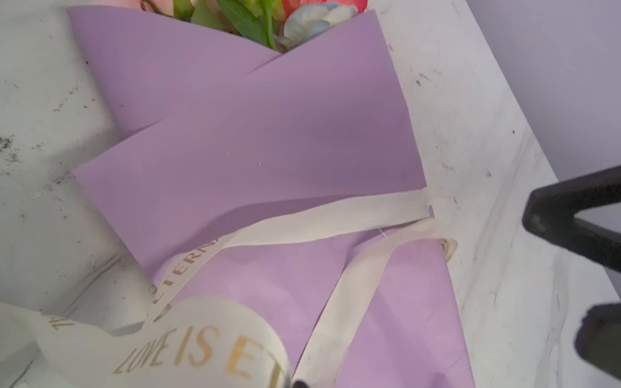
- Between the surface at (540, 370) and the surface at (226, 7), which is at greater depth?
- Between the surface at (540, 370) and the surface at (226, 7), the one lying at greater depth is the surface at (540, 370).
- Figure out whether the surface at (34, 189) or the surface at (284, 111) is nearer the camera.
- Looking at the surface at (284, 111) and the surface at (34, 189), the camera sits closer to the surface at (34, 189).
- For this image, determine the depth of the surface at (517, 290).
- In camera coordinates, the surface at (517, 290) has a depth of 438 millimetres.
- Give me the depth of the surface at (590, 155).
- The surface at (590, 155) lies at roughly 634 millimetres from the camera.
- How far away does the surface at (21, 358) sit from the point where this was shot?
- The distance from the camera to the surface at (21, 358) is 177 millimetres.
